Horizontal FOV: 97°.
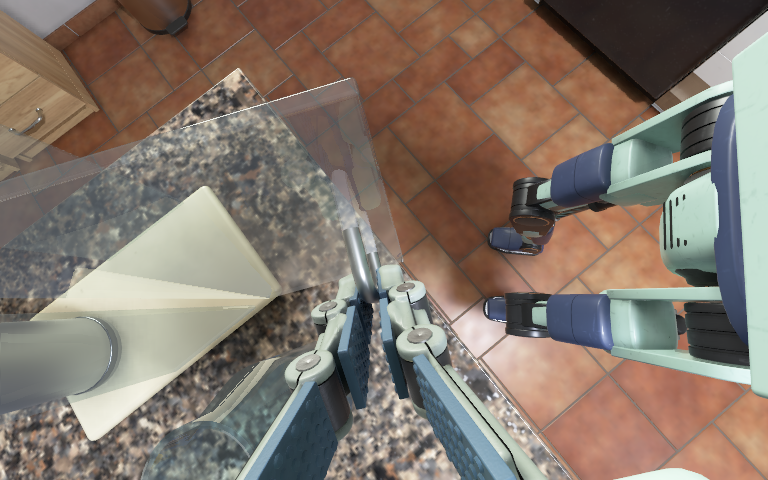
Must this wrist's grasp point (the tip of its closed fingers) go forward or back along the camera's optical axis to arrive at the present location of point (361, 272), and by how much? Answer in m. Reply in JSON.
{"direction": "back", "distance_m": 0.020}

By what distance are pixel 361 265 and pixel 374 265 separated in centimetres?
8.0

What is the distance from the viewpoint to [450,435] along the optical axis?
0.269ft

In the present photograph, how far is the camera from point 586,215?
48.57 inches

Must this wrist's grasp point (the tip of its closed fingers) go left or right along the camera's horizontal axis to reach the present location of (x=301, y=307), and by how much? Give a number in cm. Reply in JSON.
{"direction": "left", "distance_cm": 8.1}

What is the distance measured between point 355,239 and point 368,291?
0.93 inches

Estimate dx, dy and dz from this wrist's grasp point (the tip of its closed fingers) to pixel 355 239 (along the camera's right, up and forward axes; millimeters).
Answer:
(-8, 33, -18)

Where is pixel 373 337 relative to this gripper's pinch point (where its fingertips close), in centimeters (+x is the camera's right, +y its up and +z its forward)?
(-0.6, -6.5, 17.3)

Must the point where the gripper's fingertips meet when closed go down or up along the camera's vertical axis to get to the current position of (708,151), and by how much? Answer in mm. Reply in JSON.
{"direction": "up", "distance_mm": 138}

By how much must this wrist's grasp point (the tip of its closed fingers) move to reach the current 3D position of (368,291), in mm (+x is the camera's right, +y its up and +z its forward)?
(-2, 10, -18)

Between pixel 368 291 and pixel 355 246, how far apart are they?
2.1 cm

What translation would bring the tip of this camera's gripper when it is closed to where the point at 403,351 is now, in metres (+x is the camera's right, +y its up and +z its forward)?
(0.010, -0.001, -0.065)

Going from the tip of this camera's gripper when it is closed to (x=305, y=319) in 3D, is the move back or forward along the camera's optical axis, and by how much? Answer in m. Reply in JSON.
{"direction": "forward", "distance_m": 0.182}

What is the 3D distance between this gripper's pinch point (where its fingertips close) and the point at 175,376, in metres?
0.289

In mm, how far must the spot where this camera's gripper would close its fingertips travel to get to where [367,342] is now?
19

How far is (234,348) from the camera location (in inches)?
13.78

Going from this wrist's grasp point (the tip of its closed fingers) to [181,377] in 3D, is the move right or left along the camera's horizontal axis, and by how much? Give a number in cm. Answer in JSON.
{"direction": "left", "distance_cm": 20.4}

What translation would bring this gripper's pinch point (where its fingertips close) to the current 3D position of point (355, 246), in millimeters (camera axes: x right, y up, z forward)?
(-8, 29, -18)

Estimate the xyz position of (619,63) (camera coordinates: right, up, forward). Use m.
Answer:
(0.831, 0.623, 1.197)

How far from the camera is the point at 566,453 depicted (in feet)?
3.637
